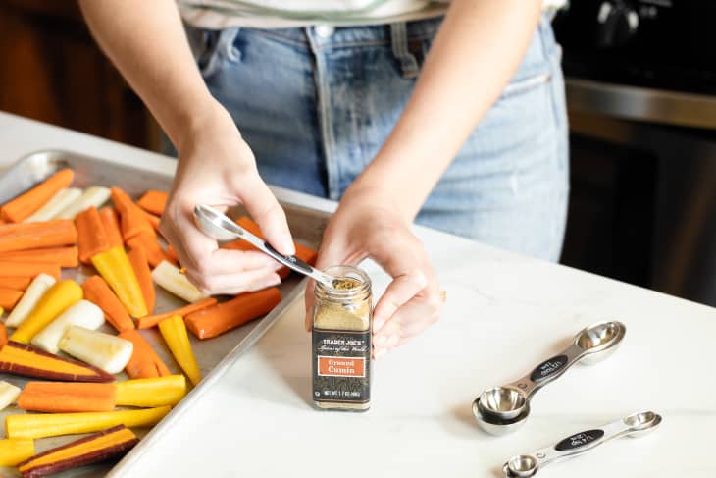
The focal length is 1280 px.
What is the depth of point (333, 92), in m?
1.17
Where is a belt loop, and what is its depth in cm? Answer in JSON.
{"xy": [403, 50], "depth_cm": 114.9}
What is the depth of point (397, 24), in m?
1.14
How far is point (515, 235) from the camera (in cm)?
124.2
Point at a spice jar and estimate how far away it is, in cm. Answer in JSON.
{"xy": [342, 341], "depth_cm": 85.6}
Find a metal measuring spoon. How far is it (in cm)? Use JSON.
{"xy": [543, 374], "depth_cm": 90.1}
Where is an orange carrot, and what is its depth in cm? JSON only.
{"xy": [67, 397], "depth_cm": 90.7}
